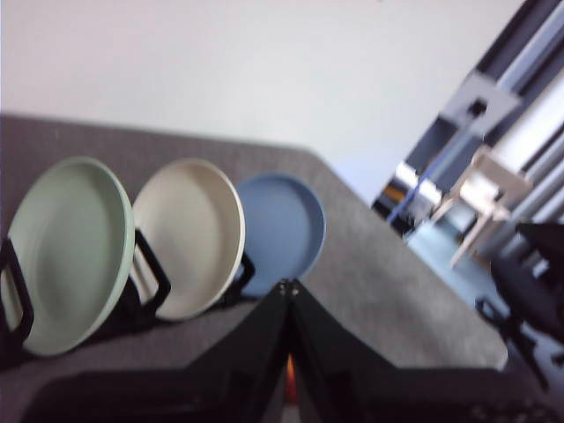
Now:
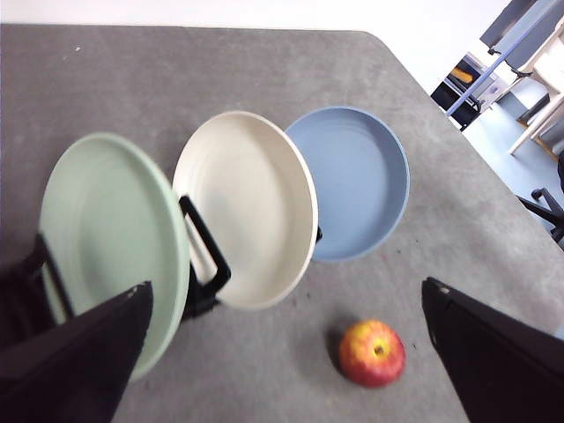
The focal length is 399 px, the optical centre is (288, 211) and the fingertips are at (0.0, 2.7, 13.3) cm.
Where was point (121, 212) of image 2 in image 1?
[81, 224]
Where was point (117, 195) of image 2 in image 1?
[79, 211]
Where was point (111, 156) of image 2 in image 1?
[79, 179]
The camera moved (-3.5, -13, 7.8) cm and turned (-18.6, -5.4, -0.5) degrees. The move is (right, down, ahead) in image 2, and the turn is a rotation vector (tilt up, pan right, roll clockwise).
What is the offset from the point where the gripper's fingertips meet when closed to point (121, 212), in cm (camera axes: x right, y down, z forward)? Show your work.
Same point in image 1: (81, 224)
Lens distortion: small
With the camera's turn undone = (81, 224) rotated by (18.6, 5.4, 0.5) degrees = (120, 92)
Parallax in y = 92 - 212 = -120 px
Pixels from centre = 92 - 211 = -119 px
Depth = (focal length * move down - pixels from centre * move ahead) / parallax = (399 * (-13) - (-119) * 7.8) / (-120) = (-5187 - (-928.2)) / (-120) = -4258.8 / (-120) = 35.5 cm
Right of the camera = (x - centre x) * depth / focal length = (121 - 288) * 35.5 / 399 = -14.9 cm
Down from the camera = (y - centre y) * depth / focal length = (212 - 211) * 35.5 / 399 = 0.1 cm
Offset = (right, down, depth) - fingertips = (-14.9, 0.1, 35.5) - (0.0, 2.7, 13.3) = (-14.9, -2.6, 22.2) cm
Between the fingers? no
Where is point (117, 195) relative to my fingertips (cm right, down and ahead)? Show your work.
Same point in image 1: (79, 211)
Lens distortion: small
With the camera's turn undone = (79, 211) rotated by (18.6, 5.4, 0.5) degrees = (116, 78)
Parallax in y = 78 - 195 = -117 px
Pixels from centre = 78 - 211 = -133 px
Depth = (focal length * move down - pixels from centre * move ahead) / parallax = (399 * (-13) - (-133) * 7.8) / (-117) = (-5187 - (-1037.4)) / (-117) = -4149.6 / (-117) = 35.5 cm
Right of the camera = (x - centre x) * depth / focal length = (117 - 288) * 35.5 / 399 = -15.2 cm
Down from the camera = (y - centre y) * depth / focal length = (195 - 211) * 35.5 / 399 = -1.4 cm
Offset = (right, down, depth) - fingertips = (-15.2, -1.4, 35.5) - (0.0, 2.7, 13.3) = (-15.2, -4.1, 22.2) cm
Between the fingers? no
